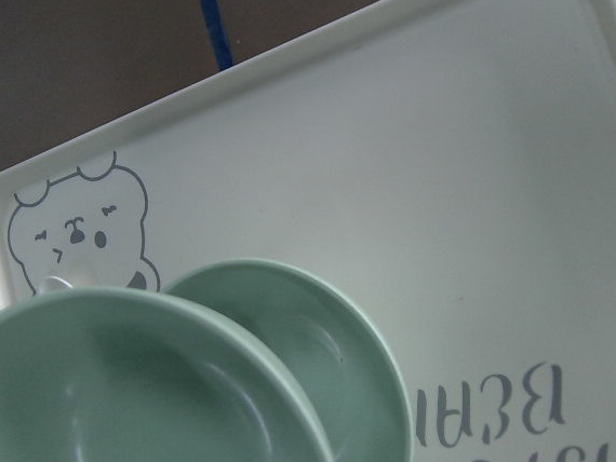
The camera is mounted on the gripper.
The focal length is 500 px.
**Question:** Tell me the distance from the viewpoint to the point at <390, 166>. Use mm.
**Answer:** Looks like 245 millimetres.

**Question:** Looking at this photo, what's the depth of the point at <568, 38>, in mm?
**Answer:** That's 221 millimetres.

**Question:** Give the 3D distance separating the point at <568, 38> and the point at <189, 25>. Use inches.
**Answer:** My estimate is 7.7 inches.

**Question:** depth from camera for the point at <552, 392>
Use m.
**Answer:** Its depth is about 0.221 metres.

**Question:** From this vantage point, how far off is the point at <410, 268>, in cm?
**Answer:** Estimated at 24.1 centimetres.

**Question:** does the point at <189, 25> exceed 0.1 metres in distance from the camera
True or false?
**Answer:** true

